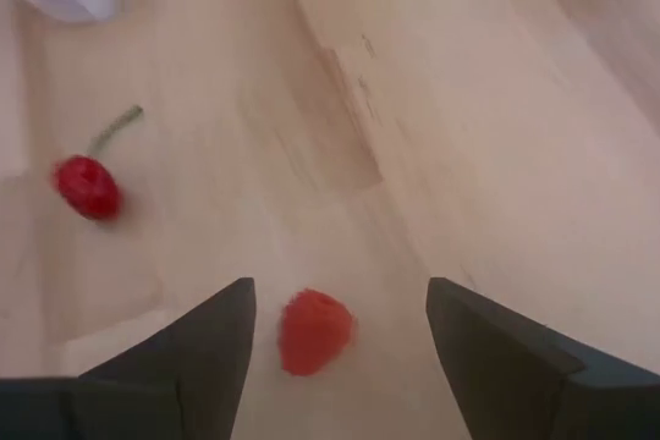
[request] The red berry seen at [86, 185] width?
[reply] About 1.8 centimetres
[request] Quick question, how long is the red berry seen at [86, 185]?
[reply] About 2.7 centimetres
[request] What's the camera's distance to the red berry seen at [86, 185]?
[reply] About 14.3 centimetres
